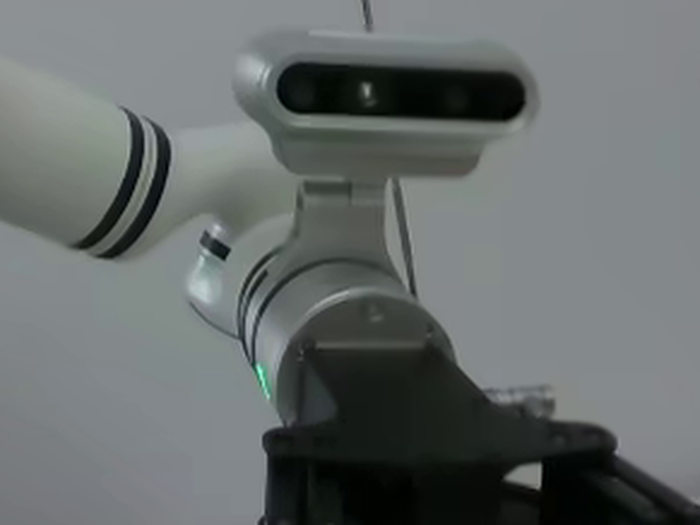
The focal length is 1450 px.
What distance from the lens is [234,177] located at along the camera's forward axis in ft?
1.758

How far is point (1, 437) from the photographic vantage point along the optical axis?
846 mm

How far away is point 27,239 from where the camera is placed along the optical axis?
0.834m

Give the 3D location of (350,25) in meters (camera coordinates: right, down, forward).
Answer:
(0.000, -0.136, 0.831)

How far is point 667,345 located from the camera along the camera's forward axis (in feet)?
2.872

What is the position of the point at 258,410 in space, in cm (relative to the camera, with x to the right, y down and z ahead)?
(-5.4, 8.7, 85.9)

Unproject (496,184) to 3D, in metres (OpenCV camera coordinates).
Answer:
(0.087, -0.046, 0.856)

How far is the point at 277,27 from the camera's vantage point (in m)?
0.827

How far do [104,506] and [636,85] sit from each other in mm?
398

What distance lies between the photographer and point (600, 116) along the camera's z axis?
0.856 m

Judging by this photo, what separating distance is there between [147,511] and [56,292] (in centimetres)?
13.9

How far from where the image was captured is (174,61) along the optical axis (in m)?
0.825

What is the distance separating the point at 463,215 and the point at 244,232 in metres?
0.331

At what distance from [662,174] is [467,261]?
12.7 cm

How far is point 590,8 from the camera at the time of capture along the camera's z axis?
84.7 centimetres

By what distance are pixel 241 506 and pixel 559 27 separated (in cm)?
33.8

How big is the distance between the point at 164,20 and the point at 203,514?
28.8 centimetres

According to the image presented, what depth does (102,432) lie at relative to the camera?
2.793 ft
